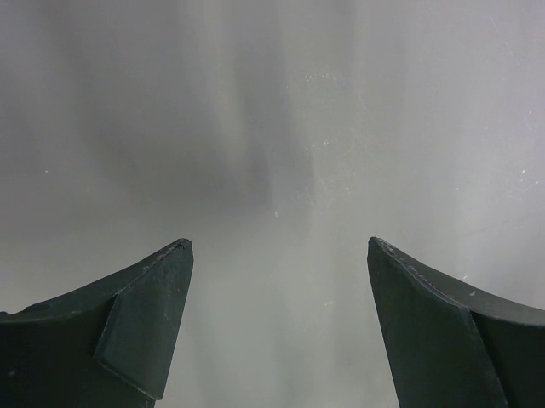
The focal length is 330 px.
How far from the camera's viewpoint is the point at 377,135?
0.646ft

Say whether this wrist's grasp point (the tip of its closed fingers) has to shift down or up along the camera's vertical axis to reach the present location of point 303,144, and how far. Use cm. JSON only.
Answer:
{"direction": "up", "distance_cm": 5.2}

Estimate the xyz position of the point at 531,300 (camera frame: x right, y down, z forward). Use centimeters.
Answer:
(24.4, 9.2, 31.4)

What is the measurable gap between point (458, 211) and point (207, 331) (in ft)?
0.635

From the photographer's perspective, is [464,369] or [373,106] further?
[373,106]

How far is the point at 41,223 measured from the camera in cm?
15.4

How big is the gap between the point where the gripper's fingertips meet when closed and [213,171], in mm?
55

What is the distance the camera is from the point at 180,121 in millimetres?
159

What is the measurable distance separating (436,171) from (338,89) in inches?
3.67

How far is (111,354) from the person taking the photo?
79 millimetres

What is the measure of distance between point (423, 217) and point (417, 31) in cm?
11.8

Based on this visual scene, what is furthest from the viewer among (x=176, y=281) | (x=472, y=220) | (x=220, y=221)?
(x=472, y=220)

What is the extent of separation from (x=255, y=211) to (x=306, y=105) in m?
0.064

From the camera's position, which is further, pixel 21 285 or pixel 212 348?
pixel 212 348

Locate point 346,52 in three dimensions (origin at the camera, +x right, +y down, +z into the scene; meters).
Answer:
(0.036, -0.080, 0.174)

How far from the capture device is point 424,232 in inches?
9.32

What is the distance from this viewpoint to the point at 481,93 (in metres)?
0.211

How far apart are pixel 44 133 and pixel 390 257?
0.152 m

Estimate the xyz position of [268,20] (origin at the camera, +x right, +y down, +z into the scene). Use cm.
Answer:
(-0.4, -8.7, 15.6)

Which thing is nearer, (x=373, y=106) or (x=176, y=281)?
(x=176, y=281)

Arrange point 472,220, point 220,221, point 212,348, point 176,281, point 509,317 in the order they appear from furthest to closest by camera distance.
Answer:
point 472,220 → point 212,348 → point 220,221 → point 176,281 → point 509,317

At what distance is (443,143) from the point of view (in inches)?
8.46

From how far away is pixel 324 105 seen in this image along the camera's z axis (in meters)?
0.180

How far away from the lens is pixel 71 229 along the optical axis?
0.159 m

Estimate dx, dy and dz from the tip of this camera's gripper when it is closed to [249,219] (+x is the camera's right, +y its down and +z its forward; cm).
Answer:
(-1.7, -1.1, 3.9)

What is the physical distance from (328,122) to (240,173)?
0.184ft

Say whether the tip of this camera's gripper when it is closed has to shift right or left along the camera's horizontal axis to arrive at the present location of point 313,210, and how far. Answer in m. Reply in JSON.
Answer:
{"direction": "right", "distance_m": 0.021}
